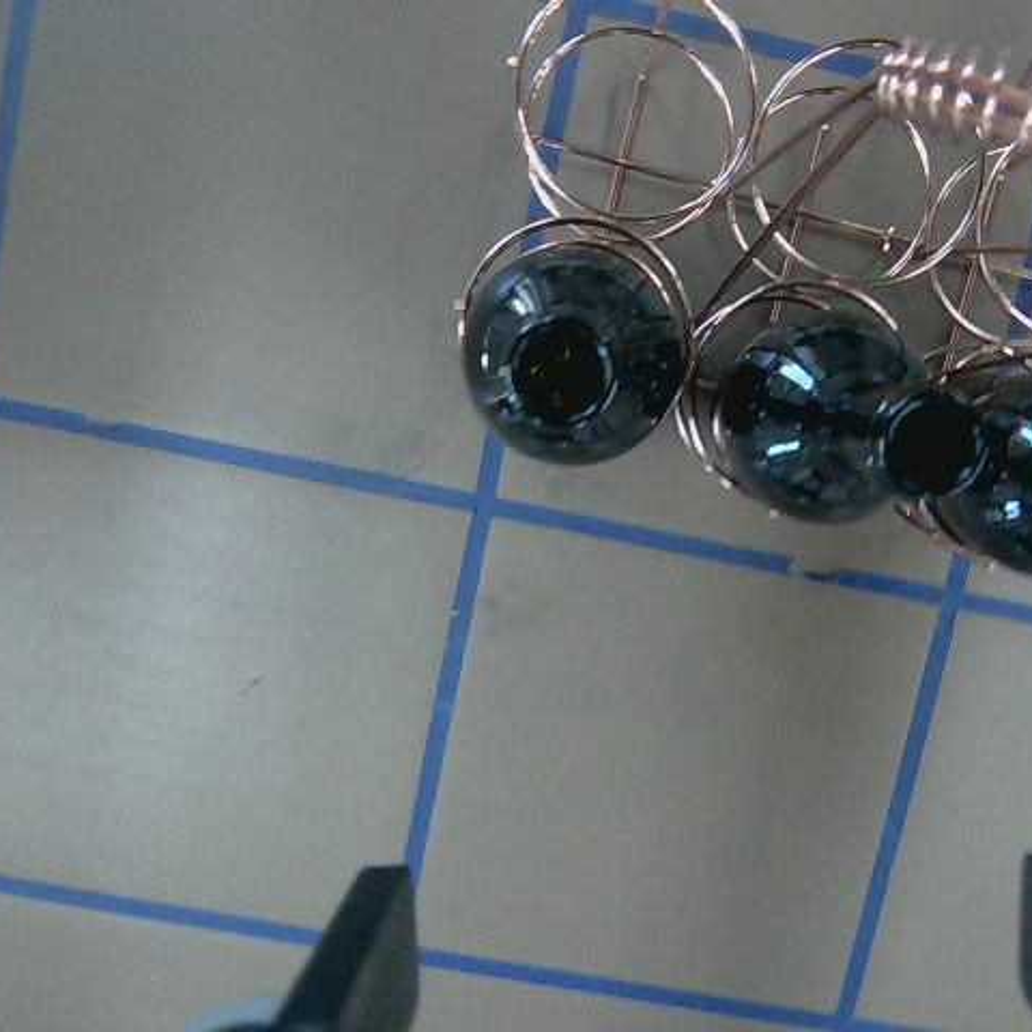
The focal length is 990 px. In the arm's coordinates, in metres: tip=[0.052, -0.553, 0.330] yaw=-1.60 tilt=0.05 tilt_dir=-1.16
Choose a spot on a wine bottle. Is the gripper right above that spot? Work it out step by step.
Wine bottle: pixel (572, 338)
Going straight down, the gripper lands at: (633, 585)
Gap right in the image ~ -0.022 m
Gap up in the image ~ 0.093 m
Image right, in the arm's axes = (cos(yaw), sin(yaw)) = (cos(-1.60), sin(-1.60)) = (-0.029, -1.000)
Image up, in the arm's axes = (-sin(yaw), cos(yaw)) = (1.000, -0.029)
Move = gap right * image right + gap up * image up = -0.022 * (-0.029, -1.000) + 0.093 * (1.000, -0.029) = (0.094, 0.019) m
New position = tip + move = (0.052, -0.553) + (0.094, 0.019) = (0.146, -0.534) m
Distance to move = sqrt(0.094**2 + 0.019**2) = 0.096 m
Lined up (within 0.02 m)? 0.096 >= 0.02, so no
